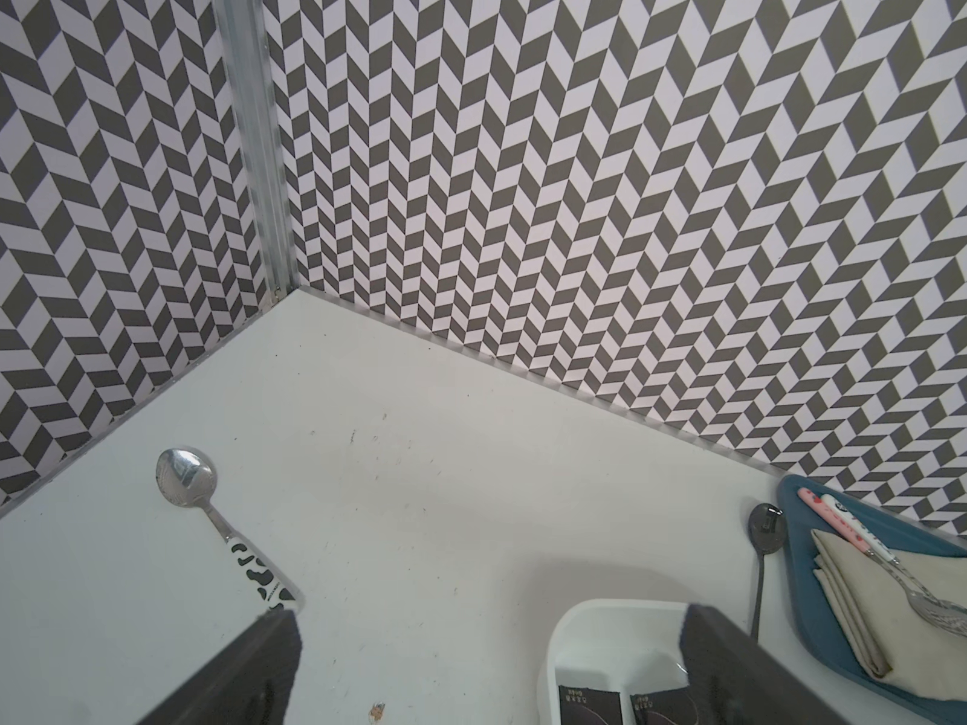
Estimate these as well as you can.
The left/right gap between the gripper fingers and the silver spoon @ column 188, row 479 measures 24.0 cm to the left.
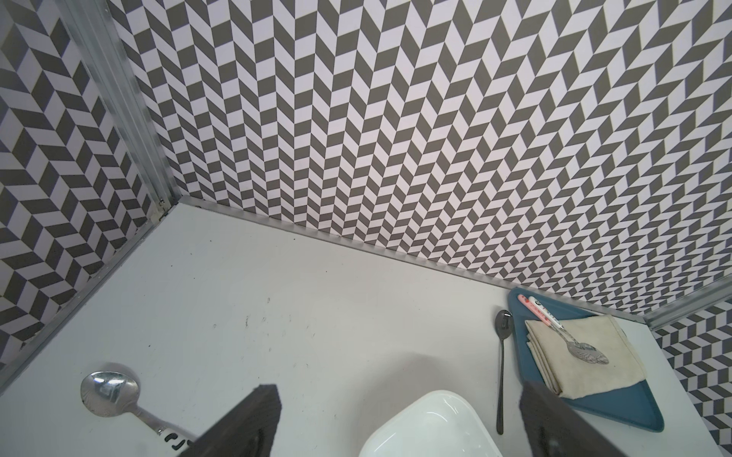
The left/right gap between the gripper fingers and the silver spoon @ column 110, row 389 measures 31.8 cm to the left.
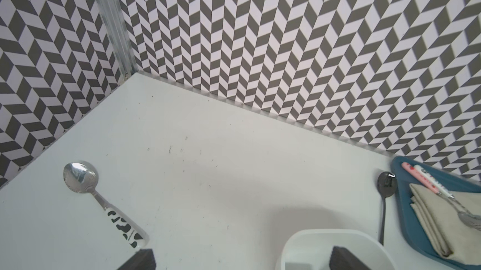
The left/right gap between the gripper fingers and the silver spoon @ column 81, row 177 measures 24.8 cm to the left.
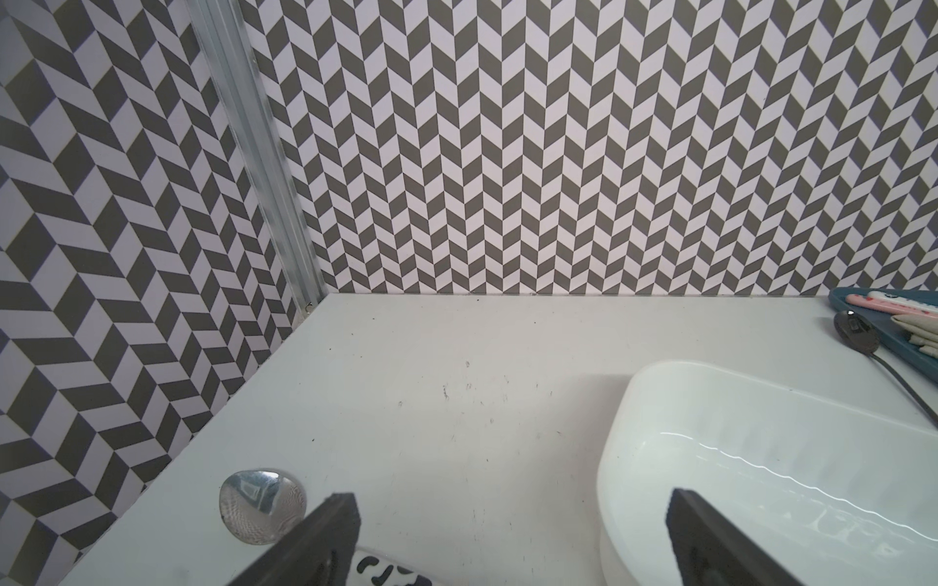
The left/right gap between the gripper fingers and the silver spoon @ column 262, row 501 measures 14.6 cm to the left.
